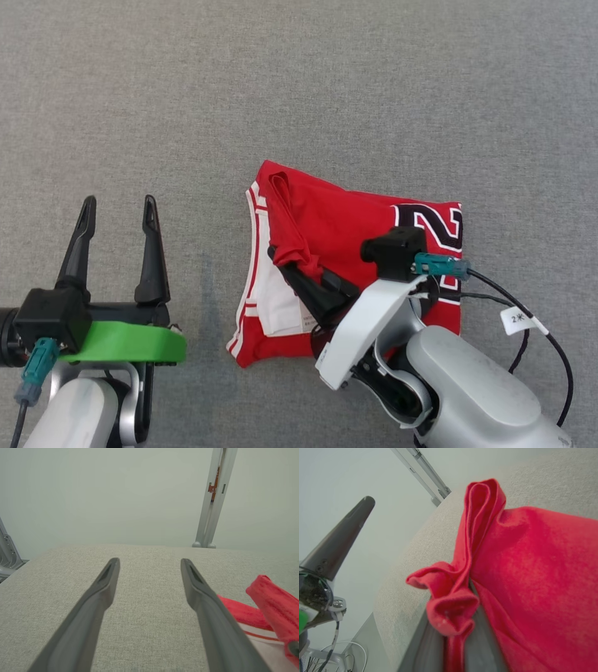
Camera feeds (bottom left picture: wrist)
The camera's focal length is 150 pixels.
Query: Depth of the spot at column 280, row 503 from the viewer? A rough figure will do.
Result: 60 centimeters
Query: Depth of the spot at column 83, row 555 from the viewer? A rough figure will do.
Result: 37 centimeters
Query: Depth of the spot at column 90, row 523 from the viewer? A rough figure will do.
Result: 71 centimeters
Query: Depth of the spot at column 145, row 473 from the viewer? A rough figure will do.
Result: 58 centimeters
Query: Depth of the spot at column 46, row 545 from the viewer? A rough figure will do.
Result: 79 centimeters
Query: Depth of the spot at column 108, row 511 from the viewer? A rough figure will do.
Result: 67 centimeters
